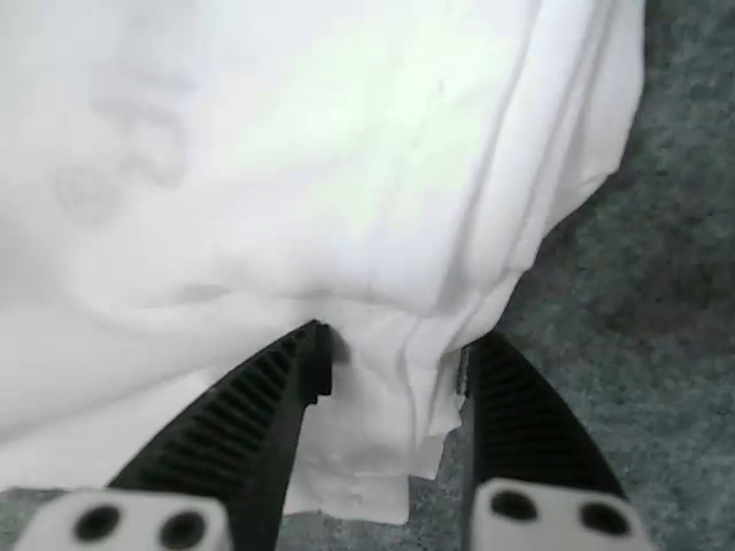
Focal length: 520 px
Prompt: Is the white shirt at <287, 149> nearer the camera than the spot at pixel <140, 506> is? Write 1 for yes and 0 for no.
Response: 0

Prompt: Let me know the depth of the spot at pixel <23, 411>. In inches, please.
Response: 6.3 in

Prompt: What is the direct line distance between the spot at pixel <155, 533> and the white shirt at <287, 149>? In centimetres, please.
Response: 7.9 cm

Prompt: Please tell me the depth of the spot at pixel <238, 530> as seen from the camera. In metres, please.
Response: 0.075 m

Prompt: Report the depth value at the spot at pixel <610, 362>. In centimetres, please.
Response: 12.2 cm

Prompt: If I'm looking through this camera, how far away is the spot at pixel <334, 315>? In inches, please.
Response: 5.0 in

